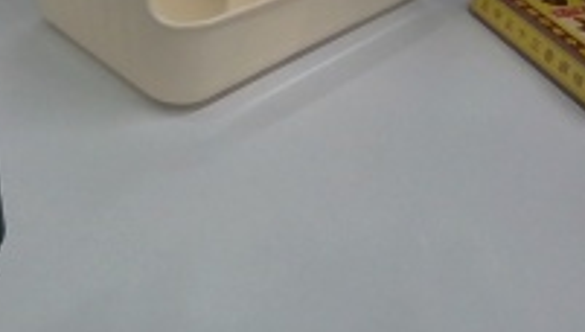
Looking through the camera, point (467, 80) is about 34.3 centimetres away.
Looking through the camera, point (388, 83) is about 33.3 centimetres away.
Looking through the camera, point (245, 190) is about 26.2 centimetres away.
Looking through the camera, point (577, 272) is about 25.2 centimetres away.
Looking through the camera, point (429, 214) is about 26.4 centimetres away.
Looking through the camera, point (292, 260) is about 23.8 centimetres away.
